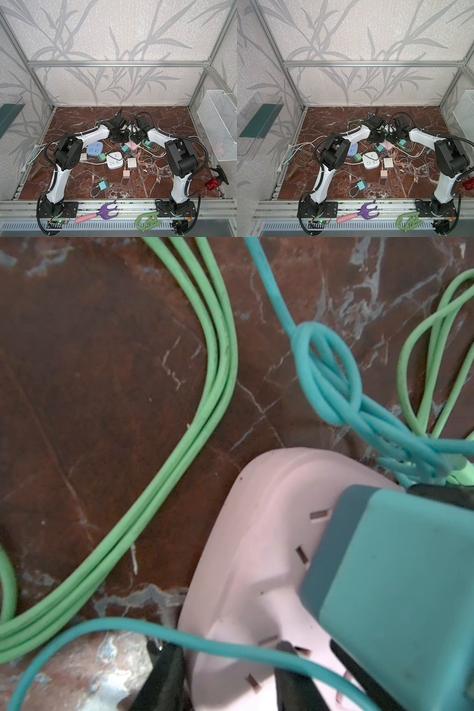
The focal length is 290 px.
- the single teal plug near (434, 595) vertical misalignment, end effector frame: 45mm up
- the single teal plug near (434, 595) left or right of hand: Right
